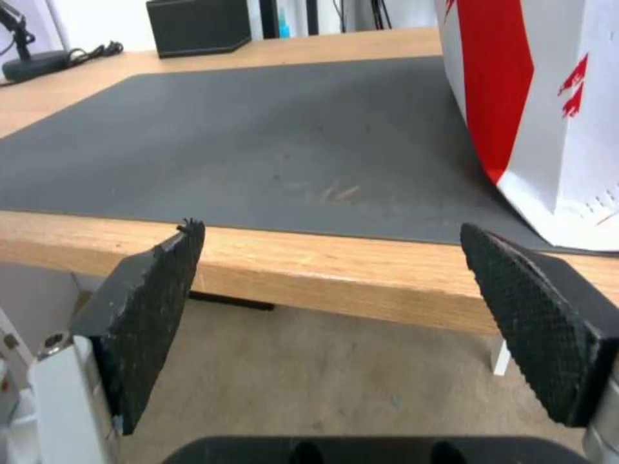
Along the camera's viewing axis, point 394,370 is 1159 mm out.
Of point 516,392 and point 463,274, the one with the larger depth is point 516,392.
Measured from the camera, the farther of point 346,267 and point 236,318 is point 236,318.
